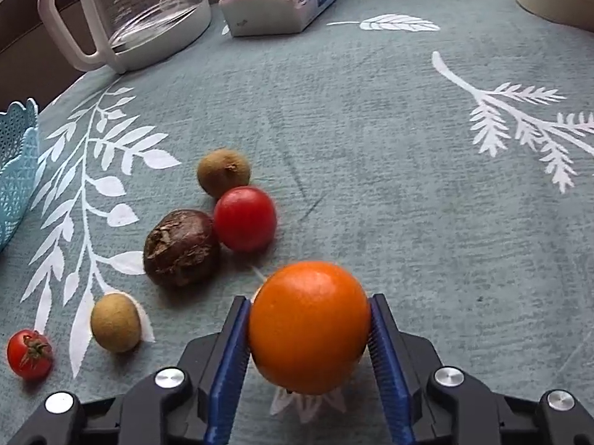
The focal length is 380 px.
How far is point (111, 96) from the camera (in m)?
0.359
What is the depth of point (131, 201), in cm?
22.6
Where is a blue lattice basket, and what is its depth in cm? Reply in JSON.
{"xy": [9, 171], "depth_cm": 20.2}
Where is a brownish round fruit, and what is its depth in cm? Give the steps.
Position in the image: (225, 167)
Endpoints: (199, 183), (247, 159)
Span in pixels = √((247 − 199)² + (183 − 159)²) = 54 px
Actual span ≈ 2.9 cm
Distance from the camera = focal length × actual span / span in pixels = 380 × 2.9 / 54 = 20.4 cm
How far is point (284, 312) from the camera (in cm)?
10.1
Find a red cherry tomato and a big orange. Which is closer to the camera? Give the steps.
Red cherry tomato: pixel (245, 220), depth ≈ 16.5 cm
Big orange: pixel (311, 312), depth ≈ 10.0 cm
Comparison: 10.0 < 16.5
Closer to the camera: big orange
